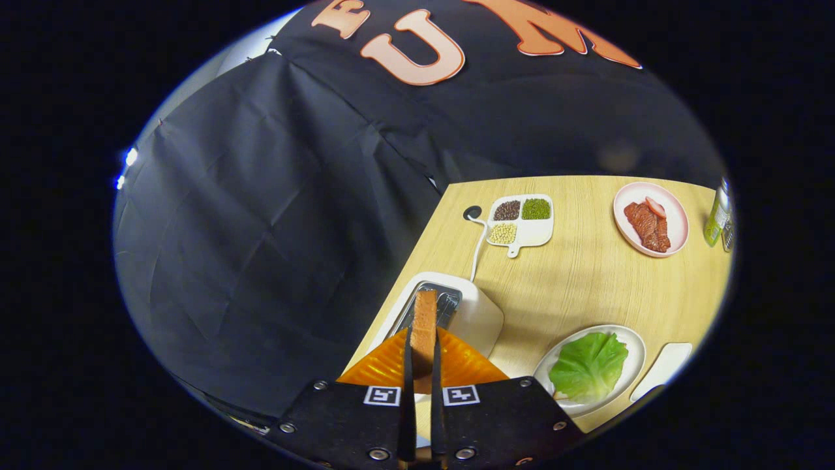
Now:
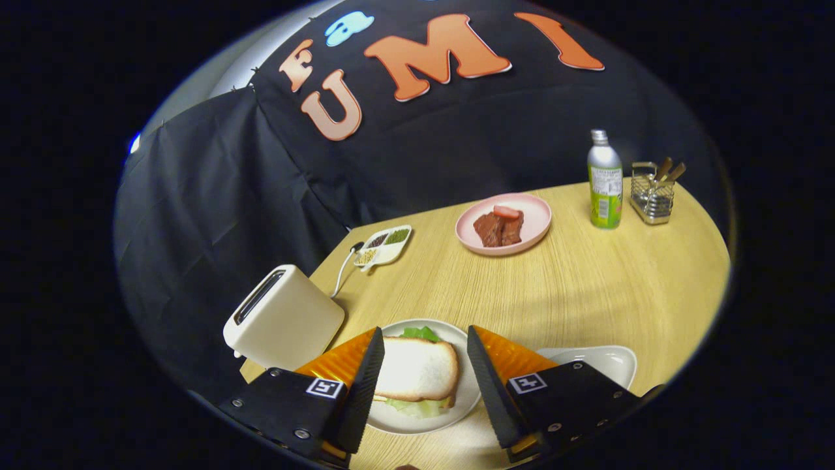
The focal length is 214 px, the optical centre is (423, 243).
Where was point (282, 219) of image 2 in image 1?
[353, 177]
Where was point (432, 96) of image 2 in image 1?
[565, 60]
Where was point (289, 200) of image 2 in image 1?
[358, 154]
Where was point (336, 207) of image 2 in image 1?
[417, 158]
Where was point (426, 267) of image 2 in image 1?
[587, 258]
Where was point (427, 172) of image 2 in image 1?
[550, 132]
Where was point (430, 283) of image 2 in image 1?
[596, 279]
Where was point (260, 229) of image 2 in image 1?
[328, 192]
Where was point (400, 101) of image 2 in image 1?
[526, 54]
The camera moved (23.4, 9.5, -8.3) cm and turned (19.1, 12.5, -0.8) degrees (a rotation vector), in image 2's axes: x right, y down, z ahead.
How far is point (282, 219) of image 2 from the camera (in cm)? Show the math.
Match in image 1: (353, 177)
Lens distortion: too large to triangulate
Depth by eye ≈ 94.1 cm
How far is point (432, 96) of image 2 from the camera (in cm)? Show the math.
Match in image 1: (565, 60)
Lens distortion: too large to triangulate
Depth by eye ≈ 47.9 cm
